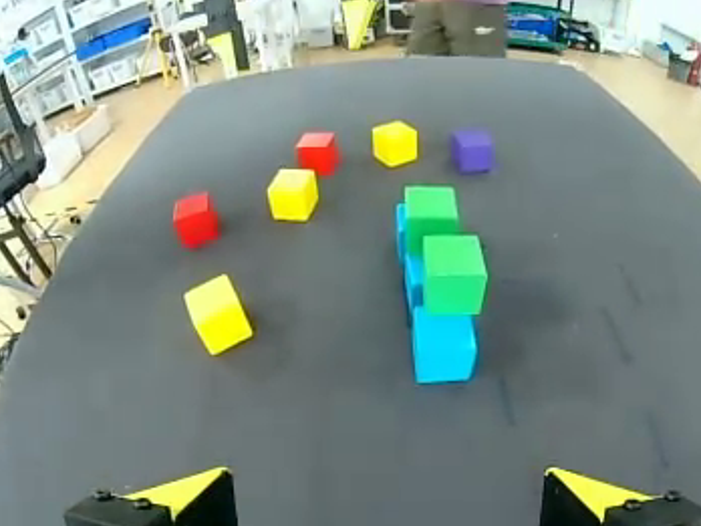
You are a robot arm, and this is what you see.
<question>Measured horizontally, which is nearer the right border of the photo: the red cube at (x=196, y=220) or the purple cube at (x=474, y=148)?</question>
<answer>The purple cube</answer>
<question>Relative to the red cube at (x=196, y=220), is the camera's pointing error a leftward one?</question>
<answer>No</answer>
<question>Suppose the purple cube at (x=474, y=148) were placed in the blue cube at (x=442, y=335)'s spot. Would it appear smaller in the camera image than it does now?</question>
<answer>No</answer>
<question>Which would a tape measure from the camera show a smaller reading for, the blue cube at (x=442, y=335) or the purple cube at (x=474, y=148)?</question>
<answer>The blue cube</answer>
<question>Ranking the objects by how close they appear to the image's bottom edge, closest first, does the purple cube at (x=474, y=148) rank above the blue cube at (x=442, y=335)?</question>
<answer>No</answer>
